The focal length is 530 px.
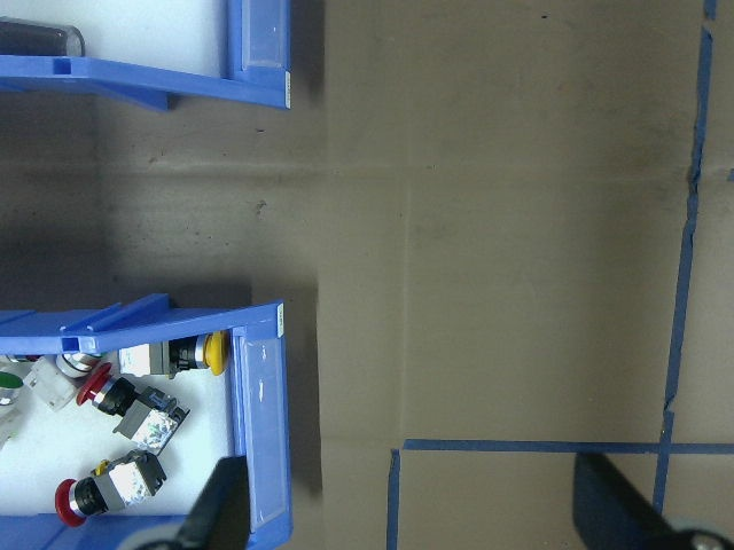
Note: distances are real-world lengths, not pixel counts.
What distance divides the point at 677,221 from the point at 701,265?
43mm

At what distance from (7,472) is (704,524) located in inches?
24.66

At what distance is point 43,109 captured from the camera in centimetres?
42.9

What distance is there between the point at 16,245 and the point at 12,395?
12.5 cm

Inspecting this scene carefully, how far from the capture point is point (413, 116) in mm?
425

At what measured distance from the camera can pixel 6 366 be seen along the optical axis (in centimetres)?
41.8

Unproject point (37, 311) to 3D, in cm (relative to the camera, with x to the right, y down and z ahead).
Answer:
(-28.7, 3.2, 45.4)

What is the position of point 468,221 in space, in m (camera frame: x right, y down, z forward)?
(0.080, -0.043, 0.438)

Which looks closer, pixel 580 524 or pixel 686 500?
pixel 580 524

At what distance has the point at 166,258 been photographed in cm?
44.7

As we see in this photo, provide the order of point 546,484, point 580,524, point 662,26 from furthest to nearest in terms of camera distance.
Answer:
point 546,484 → point 662,26 → point 580,524

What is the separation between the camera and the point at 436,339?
17.91 inches

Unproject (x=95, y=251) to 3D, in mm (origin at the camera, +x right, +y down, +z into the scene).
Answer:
(-233, -19, 447)

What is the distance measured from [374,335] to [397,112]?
0.185m

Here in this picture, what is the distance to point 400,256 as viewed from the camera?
1.455 ft

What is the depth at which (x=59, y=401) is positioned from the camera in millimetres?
429

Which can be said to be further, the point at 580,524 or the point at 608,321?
the point at 608,321

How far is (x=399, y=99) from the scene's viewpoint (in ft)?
1.387

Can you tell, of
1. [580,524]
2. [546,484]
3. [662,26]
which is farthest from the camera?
[546,484]

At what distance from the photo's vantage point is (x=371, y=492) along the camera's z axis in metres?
0.479

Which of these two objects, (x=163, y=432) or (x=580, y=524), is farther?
(x=163, y=432)

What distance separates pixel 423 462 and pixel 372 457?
0.152 ft

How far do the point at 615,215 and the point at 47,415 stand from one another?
507 mm
